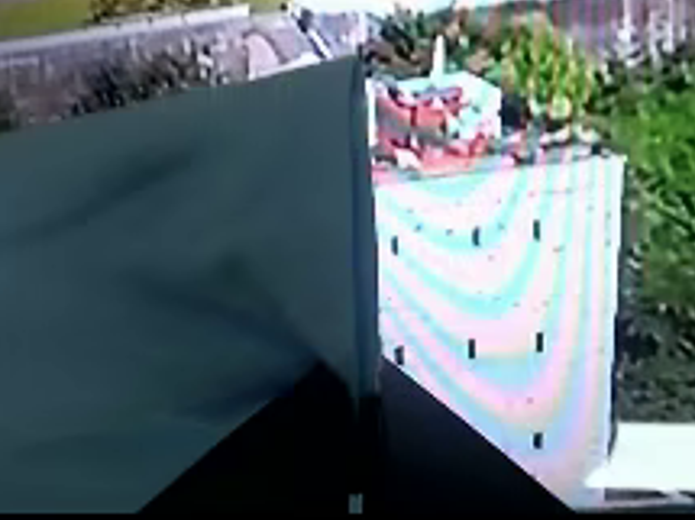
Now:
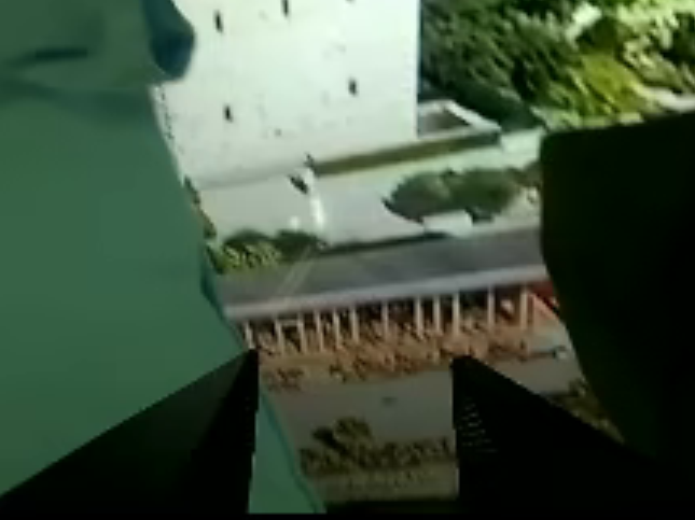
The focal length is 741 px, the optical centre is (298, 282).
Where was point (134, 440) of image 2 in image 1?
on the gripper
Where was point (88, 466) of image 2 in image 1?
on the gripper
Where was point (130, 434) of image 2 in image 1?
on the gripper
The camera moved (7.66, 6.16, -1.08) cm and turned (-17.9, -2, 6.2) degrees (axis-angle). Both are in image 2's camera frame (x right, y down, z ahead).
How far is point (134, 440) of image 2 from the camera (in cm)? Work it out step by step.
Same point in image 1: it moves with the camera, so can't triangulate
Depth ≈ 12.5 cm
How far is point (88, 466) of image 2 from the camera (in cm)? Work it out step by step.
Same point in image 1: it moves with the camera, so can't triangulate
Depth ≈ 11.5 cm
